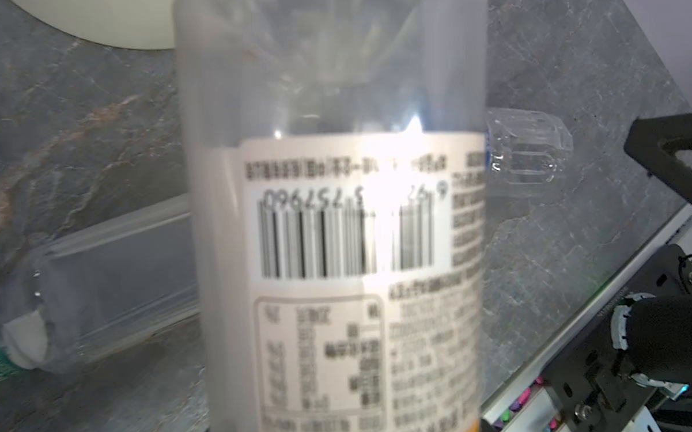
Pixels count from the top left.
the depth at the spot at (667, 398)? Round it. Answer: 33 cm
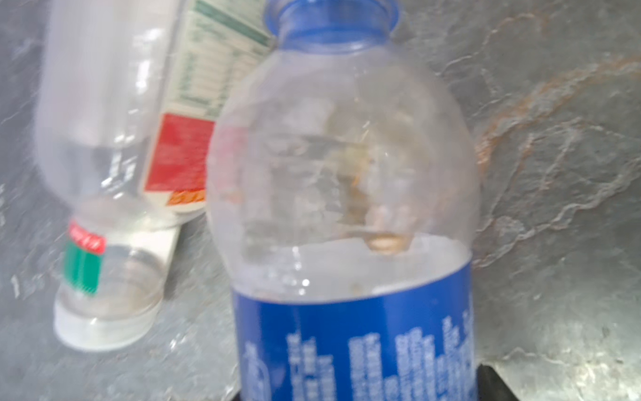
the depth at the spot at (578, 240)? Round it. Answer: 10 cm
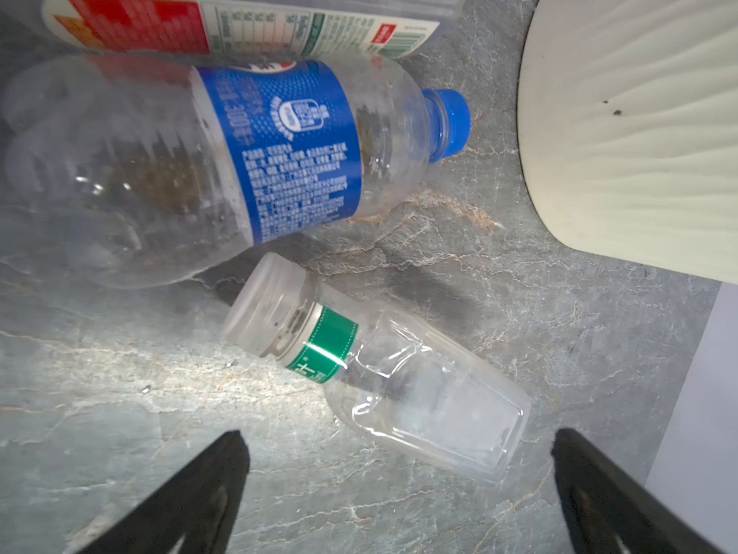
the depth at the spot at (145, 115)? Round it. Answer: 9 cm
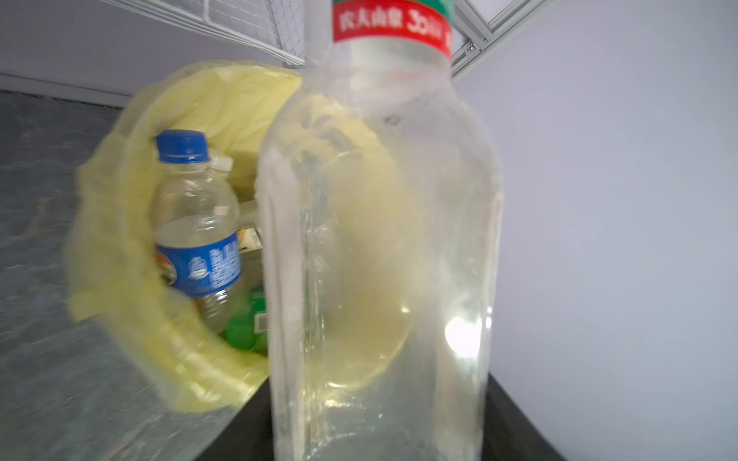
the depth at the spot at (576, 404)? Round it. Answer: 55 cm
